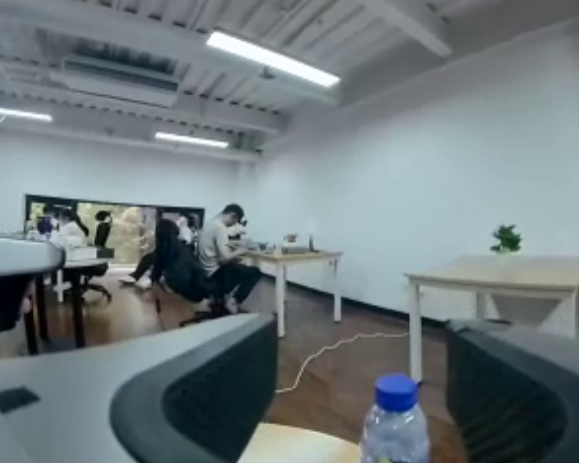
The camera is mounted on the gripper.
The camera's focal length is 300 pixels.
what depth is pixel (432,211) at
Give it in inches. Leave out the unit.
100.0
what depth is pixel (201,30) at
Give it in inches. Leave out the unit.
101.5
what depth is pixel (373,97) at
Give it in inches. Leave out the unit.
117.8
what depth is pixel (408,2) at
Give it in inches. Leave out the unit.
68.4
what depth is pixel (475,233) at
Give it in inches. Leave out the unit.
85.8
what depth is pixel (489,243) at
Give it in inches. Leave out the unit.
82.0
